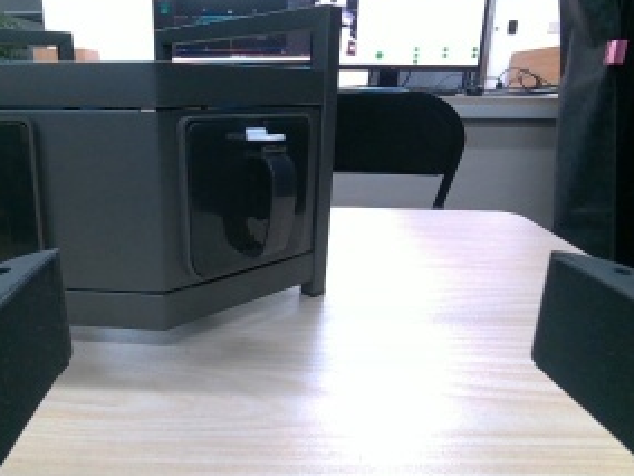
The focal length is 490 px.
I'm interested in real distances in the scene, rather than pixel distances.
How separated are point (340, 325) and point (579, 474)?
3.98 inches

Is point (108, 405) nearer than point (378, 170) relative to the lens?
Yes

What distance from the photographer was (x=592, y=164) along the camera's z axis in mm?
1230

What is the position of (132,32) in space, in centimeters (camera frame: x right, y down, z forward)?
(-124.6, -139.5, 314.5)

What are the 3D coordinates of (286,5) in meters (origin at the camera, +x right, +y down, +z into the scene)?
(-0.117, -0.884, 1.838)

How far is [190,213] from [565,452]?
0.456ft

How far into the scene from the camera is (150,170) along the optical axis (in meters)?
0.164

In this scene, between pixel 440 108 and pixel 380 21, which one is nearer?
pixel 440 108

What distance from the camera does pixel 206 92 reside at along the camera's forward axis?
172 millimetres

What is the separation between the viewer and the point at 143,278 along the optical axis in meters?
0.174

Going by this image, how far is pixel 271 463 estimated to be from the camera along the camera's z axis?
13.3 centimetres

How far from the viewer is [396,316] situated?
0.761ft

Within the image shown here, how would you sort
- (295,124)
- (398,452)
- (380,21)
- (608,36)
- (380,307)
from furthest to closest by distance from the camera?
(380,21), (608,36), (380,307), (295,124), (398,452)

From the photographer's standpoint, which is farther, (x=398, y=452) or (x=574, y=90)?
(x=574, y=90)

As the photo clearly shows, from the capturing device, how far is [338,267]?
290 mm

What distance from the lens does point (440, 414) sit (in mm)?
162

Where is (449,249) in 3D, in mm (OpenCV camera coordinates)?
(87, 7, 337)

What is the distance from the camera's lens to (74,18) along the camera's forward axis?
3.213 m

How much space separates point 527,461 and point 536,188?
1429 millimetres

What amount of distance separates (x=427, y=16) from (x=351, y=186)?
3.134ft

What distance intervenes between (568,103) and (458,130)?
0.642 meters

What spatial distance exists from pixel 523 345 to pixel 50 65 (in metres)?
0.211

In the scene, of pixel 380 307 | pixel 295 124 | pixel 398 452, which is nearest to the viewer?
pixel 398 452
